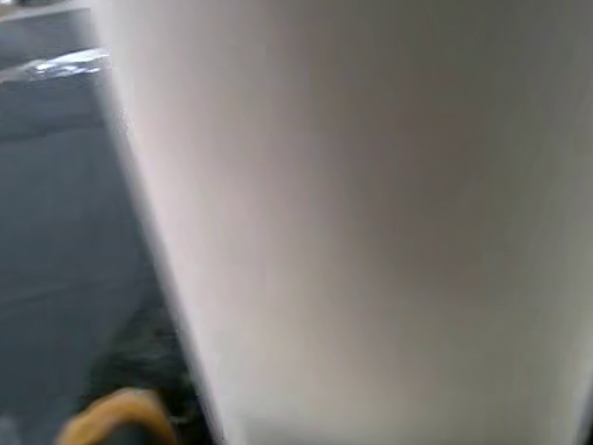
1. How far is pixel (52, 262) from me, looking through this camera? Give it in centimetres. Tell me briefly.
Its depth is about 34.9 cm.
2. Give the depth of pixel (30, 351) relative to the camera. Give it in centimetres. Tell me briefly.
Around 29.5 cm.
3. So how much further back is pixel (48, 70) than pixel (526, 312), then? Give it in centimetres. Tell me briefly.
About 53.5 cm further away.
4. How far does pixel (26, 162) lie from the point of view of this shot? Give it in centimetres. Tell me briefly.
The camera is 45.0 cm from pixel (26, 162).
